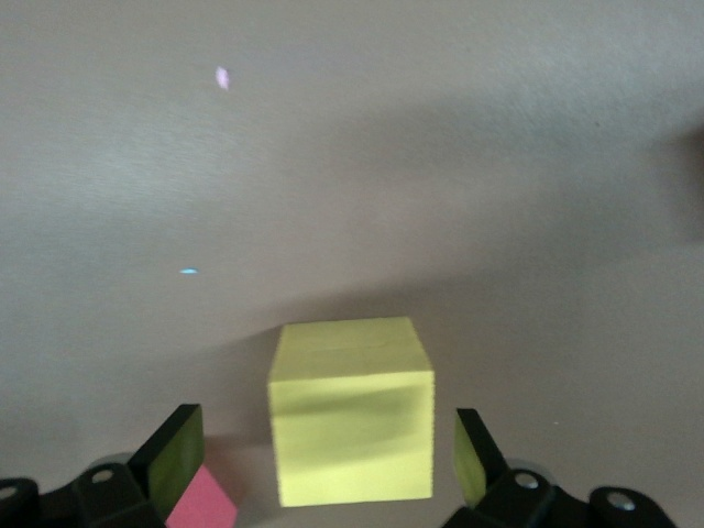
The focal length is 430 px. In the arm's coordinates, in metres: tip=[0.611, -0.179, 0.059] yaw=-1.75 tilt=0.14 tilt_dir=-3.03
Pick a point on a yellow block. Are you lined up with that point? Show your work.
Yellow block: pixel (349, 410)
Where the gripper would land: (328, 424)
Offset right in the image ≈ 0.008 m
Offset up in the image ≈ 0.006 m
Image right, in the arm's axes = (cos(yaw), sin(yaw)) = (cos(-1.75), sin(-1.75)) = (-0.178, -0.984)
Image up, in the arm's axes = (-sin(yaw), cos(yaw)) = (0.984, -0.178)
Move = offset right × image right + offset up × image up = 0.008 × (-0.178, -0.984) + 0.006 × (0.984, -0.178) = (0.004, -0.009) m
Goal = tip + move = (0.611, -0.179) + (0.004, -0.009) = (0.615, -0.188) m
Distance to move = √(0.004² + (-0.009)²) = 0.010 m
Lined up (within 0.02 m)? 0.010 < 0.02, so yes
